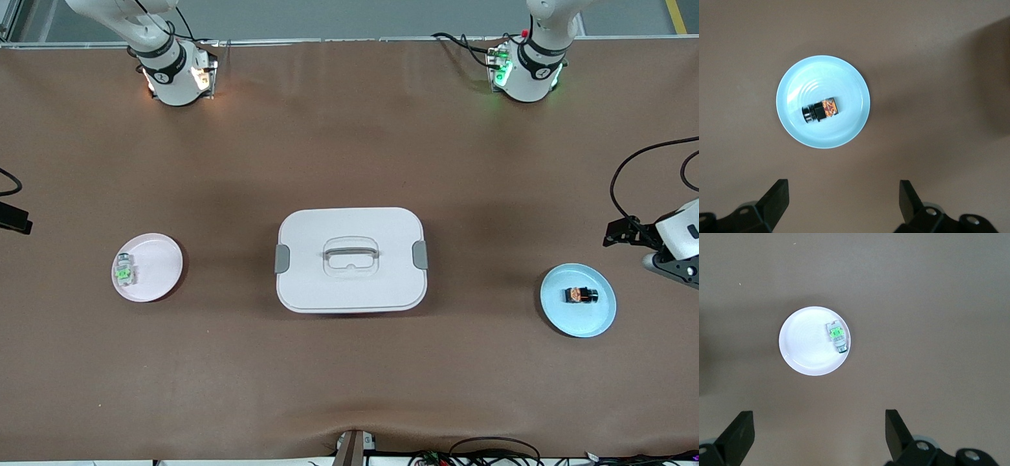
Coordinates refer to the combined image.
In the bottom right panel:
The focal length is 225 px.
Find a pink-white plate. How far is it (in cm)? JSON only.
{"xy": [804, 352], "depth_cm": 59.3}
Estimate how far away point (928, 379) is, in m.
0.639
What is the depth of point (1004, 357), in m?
0.643
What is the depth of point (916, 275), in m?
0.576
